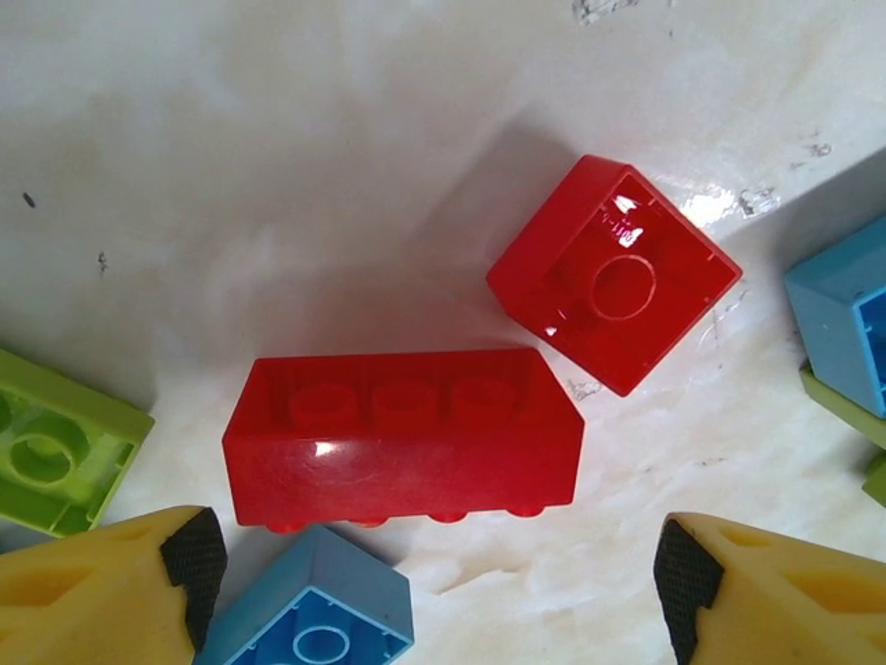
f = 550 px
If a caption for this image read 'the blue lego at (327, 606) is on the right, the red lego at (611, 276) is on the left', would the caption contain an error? yes
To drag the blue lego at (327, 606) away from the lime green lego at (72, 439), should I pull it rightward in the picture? yes
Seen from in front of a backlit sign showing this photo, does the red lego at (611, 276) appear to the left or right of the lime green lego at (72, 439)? right
